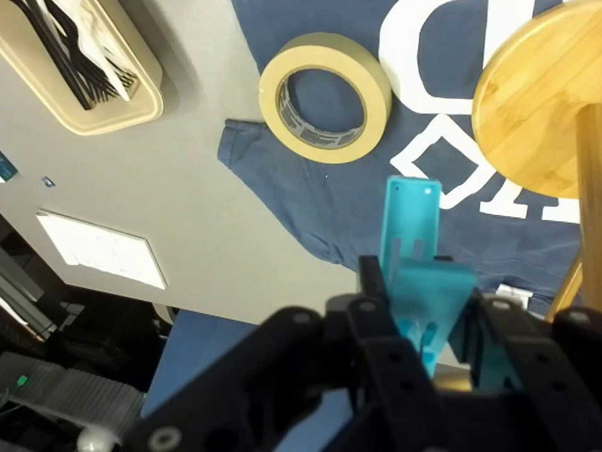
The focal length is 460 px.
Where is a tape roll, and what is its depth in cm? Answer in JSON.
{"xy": [318, 51], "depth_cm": 35.4}
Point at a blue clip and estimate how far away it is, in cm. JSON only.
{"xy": [430, 284], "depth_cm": 14.2}
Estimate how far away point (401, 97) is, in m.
0.384
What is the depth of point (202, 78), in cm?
44.9
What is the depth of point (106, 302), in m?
2.311
